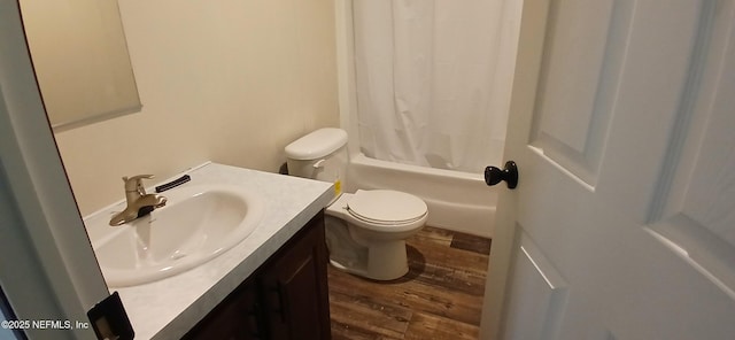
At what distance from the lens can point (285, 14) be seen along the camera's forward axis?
1738 millimetres

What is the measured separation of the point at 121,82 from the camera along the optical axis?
1062 millimetres

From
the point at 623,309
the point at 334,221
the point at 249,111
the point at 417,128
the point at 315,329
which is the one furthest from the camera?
the point at 417,128

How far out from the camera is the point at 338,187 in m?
2.00

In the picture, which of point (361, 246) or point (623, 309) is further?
point (361, 246)

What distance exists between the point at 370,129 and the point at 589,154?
6.37 feet

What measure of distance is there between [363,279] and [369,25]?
1490 millimetres

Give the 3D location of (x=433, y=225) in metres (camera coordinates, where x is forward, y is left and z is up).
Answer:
(2.51, -0.45, -0.38)

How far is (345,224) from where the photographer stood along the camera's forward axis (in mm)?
2012

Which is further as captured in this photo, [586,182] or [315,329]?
[315,329]

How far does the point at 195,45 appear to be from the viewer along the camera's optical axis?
1.29m

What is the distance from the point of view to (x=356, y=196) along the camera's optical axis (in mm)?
2014

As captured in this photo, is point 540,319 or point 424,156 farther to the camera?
point 424,156

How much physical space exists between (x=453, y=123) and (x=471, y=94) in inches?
8.1

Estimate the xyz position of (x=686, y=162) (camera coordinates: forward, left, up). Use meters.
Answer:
(0.43, -0.37, 0.01)

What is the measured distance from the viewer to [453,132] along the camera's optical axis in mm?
2316

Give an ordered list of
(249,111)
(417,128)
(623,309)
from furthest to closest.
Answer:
1. (417,128)
2. (249,111)
3. (623,309)

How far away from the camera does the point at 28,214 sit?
0.33 metres

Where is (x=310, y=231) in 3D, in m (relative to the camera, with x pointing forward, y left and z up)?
(1.10, 0.17, -0.18)

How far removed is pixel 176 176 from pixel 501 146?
1757 mm

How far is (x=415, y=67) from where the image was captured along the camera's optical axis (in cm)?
226

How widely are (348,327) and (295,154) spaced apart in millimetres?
833

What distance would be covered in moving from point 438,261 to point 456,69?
113cm
